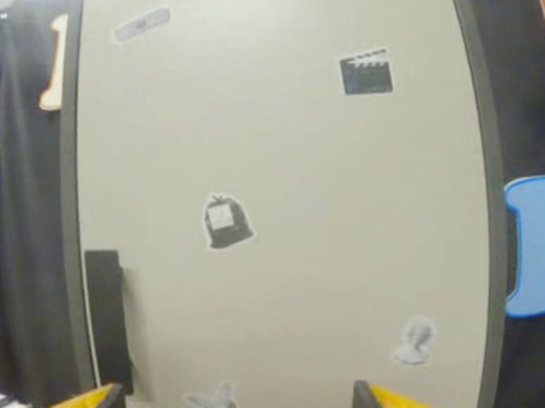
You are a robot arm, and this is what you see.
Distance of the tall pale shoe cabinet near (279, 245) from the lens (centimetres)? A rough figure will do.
The tall pale shoe cabinet near (279, 245) sits about 35 cm away.
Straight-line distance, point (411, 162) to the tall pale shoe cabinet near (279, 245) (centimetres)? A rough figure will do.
13 cm or so.
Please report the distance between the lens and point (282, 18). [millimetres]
Roughly 356 mm.
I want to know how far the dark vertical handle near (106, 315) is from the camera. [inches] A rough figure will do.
It's about 14 in away.
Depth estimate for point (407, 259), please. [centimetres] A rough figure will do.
I'd estimate 35 cm.
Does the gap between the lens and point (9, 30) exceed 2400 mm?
nope
